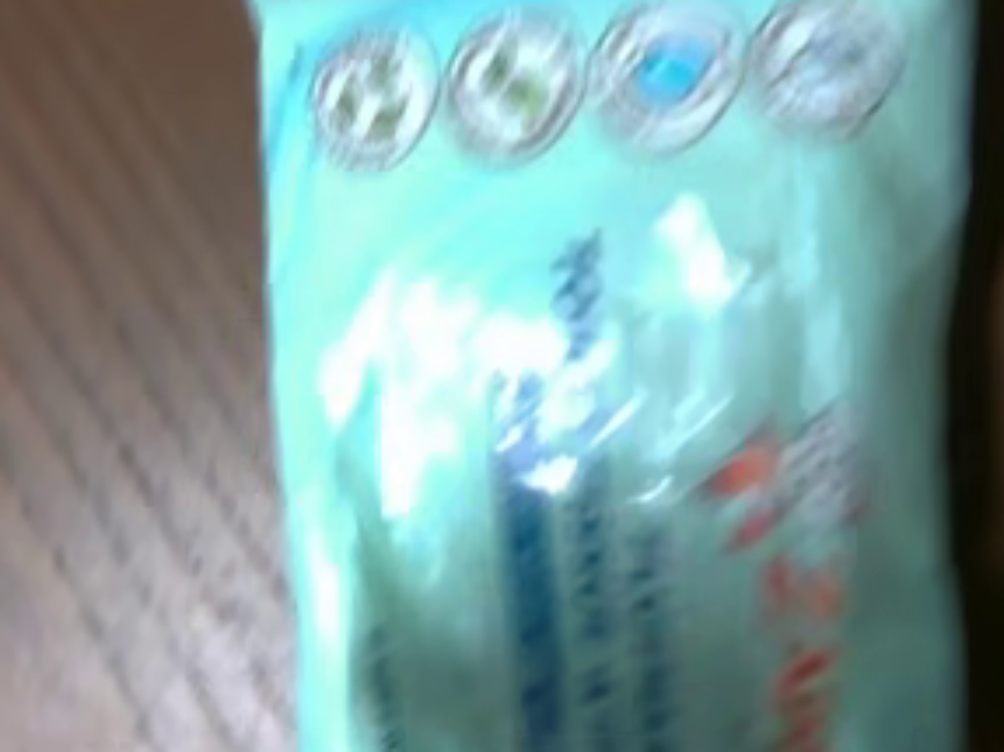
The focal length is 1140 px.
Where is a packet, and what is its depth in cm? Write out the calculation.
Location: (617, 435)
Opposite edges: (278, 440), (942, 440)
Apparent size = 942 - 278 = 664 px
Real size ≈ 6.8 cm
Depth = focal length × real size / apparent size = 1140 × 6.8 / 664 = 11.7 cm
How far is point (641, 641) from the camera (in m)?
0.110
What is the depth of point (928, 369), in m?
0.113
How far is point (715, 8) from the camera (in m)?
0.108
